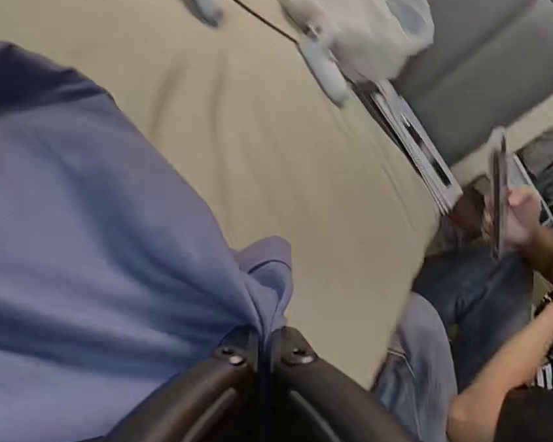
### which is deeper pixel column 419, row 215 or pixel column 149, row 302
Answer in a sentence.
Between pixel column 419, row 215 and pixel column 149, row 302, the more distant from the lens is pixel column 419, row 215.

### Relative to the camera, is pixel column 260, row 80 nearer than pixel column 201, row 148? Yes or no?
No.

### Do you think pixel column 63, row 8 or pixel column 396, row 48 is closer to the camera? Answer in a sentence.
Of pixel column 63, row 8 and pixel column 396, row 48, the camera is closer to pixel column 63, row 8.

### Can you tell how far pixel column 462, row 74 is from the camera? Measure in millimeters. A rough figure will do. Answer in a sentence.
The camera sees pixel column 462, row 74 at a depth of 592 millimetres.

